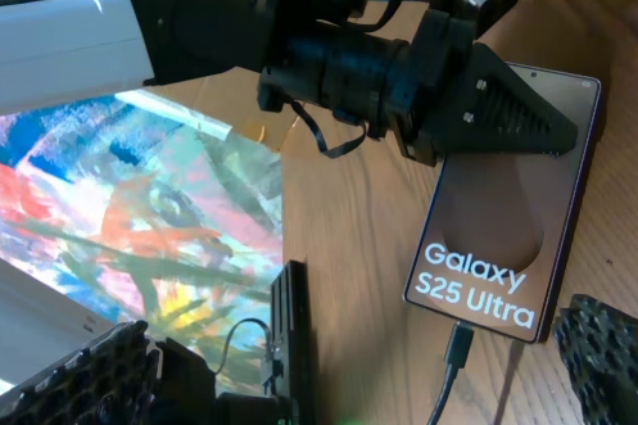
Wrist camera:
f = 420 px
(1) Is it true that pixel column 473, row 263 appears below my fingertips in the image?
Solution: No.
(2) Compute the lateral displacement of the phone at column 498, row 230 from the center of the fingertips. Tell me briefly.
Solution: 92 mm right or so.
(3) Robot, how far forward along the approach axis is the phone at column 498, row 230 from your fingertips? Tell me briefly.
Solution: 140 mm from the fingertips.
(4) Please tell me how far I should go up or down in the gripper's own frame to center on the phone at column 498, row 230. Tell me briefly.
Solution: Move the gripper 50 mm down.
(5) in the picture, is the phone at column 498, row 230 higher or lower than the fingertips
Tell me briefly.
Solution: The phone at column 498, row 230 is higher in the picture.
